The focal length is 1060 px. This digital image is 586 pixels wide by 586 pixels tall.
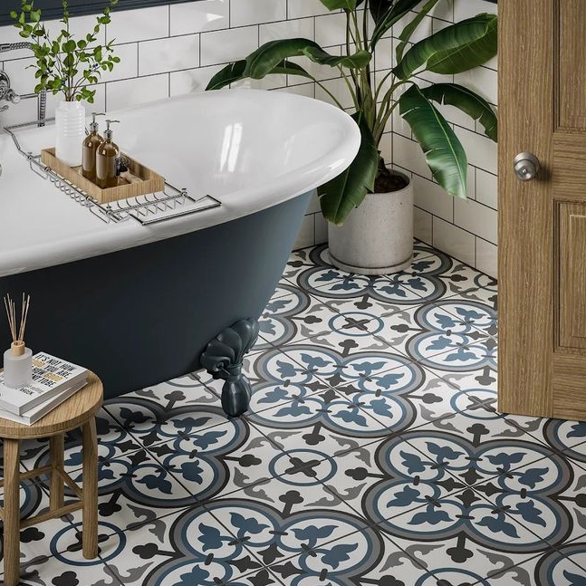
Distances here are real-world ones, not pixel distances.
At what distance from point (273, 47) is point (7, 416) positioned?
6.87 ft

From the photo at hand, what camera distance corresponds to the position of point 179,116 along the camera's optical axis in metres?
3.99

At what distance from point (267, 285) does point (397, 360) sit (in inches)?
27.5

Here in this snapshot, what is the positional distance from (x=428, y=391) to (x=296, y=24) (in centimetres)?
180

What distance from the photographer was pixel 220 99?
4.02 metres

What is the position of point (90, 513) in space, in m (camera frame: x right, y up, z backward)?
(-0.54, -0.59, -2.81)

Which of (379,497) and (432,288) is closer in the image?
(379,497)

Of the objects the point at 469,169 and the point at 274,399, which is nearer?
the point at 274,399

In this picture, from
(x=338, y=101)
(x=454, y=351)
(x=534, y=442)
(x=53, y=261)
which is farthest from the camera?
(x=338, y=101)

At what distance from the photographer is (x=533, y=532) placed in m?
2.95

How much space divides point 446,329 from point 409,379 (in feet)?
1.45

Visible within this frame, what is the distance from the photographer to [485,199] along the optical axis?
4551 mm

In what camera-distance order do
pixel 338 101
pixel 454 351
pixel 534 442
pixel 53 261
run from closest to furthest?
1. pixel 53 261
2. pixel 534 442
3. pixel 454 351
4. pixel 338 101

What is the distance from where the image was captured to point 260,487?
317 cm

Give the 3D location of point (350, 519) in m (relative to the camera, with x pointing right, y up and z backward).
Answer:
(0.16, -0.64, -3.02)

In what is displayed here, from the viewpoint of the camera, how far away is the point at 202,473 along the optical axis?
3.24 meters

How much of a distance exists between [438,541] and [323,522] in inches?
12.8

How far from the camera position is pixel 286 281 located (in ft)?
15.1

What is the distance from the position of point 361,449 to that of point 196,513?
60 cm

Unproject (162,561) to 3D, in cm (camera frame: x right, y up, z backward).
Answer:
(-35, -72, -285)

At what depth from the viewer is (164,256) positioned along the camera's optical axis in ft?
10.0

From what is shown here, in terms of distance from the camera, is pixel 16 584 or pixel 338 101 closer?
pixel 16 584

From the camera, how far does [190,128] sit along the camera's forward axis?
13.2ft
